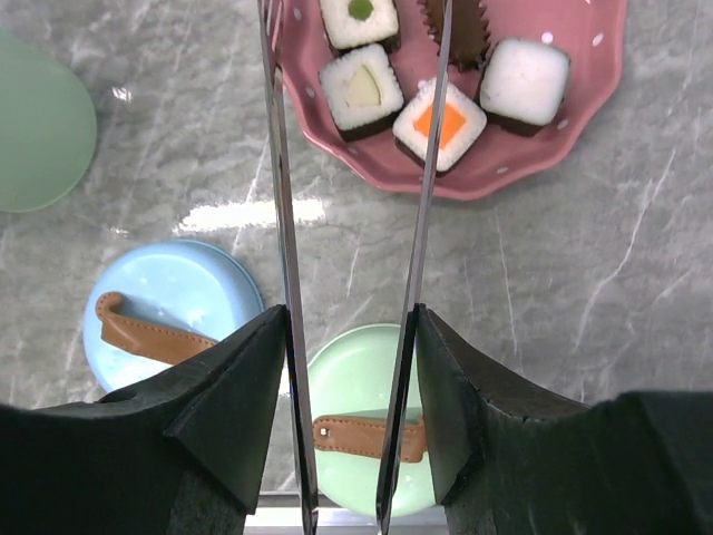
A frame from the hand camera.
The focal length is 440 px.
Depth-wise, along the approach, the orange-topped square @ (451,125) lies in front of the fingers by 12.6 centimeters.
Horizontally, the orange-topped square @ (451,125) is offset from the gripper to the right.
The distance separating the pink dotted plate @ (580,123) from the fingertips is 17.9 centimeters.
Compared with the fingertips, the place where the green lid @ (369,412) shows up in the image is lower.
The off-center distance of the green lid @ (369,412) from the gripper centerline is 0.8 centimeters right.
